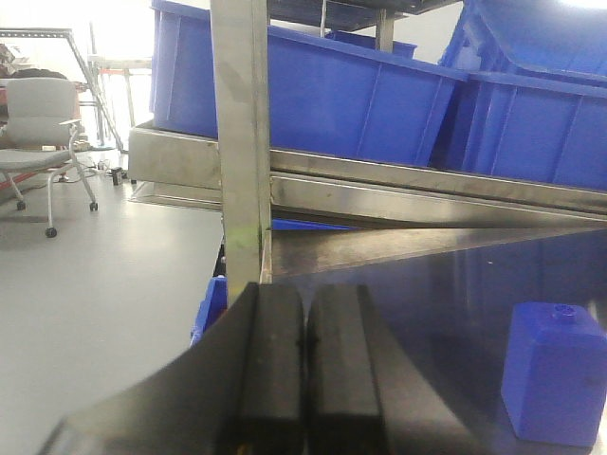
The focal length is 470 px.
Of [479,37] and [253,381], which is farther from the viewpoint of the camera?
[479,37]

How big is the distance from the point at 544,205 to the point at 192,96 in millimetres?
528

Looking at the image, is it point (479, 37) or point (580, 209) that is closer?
point (580, 209)

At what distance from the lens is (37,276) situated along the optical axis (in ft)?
6.77

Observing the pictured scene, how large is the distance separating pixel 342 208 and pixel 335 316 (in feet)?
1.74

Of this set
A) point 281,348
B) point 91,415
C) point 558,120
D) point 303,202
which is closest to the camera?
point 91,415

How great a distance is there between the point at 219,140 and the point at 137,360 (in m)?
1.15

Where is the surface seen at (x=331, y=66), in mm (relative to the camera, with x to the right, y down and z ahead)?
(55, -200, 676)

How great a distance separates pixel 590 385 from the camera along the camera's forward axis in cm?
26.1

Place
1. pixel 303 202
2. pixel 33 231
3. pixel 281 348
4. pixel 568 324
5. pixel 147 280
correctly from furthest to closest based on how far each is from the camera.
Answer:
pixel 33 231 > pixel 147 280 > pixel 303 202 > pixel 568 324 > pixel 281 348

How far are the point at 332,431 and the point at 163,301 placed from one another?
1.88m

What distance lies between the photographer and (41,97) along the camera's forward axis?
2777 mm

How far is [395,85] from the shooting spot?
0.70m

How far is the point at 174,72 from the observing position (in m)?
0.65

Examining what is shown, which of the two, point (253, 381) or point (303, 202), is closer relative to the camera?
point (253, 381)

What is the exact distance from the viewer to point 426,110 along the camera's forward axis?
723 mm

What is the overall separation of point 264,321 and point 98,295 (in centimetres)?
199.0

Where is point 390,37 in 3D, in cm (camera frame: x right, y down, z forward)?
(30.9, -53.7, 150.7)

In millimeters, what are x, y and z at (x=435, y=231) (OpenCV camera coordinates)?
(188, 34, 622)

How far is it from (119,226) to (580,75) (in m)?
2.41

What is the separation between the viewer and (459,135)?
746mm

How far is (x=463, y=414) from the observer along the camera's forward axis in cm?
29.9

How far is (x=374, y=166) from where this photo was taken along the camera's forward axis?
0.66 metres
